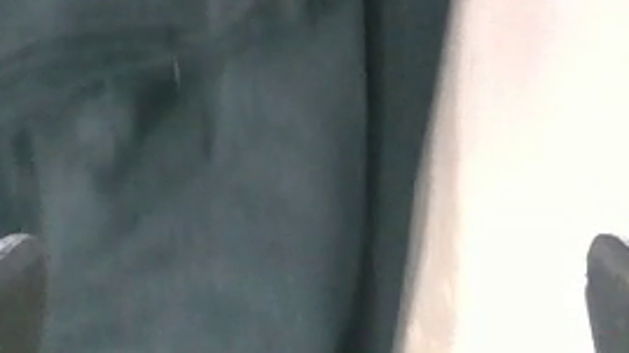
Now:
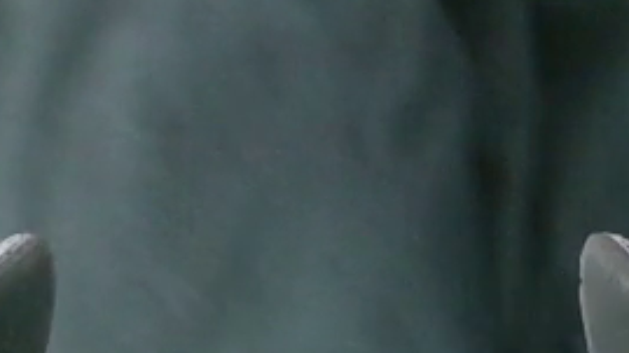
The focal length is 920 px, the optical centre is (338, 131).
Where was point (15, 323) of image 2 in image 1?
on the gripper
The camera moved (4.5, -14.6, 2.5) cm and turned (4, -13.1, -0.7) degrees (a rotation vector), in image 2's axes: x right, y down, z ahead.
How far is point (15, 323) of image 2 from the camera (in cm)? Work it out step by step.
In image 1: it moves with the camera, so can't triangulate
Estimated depth: about 13.0 cm
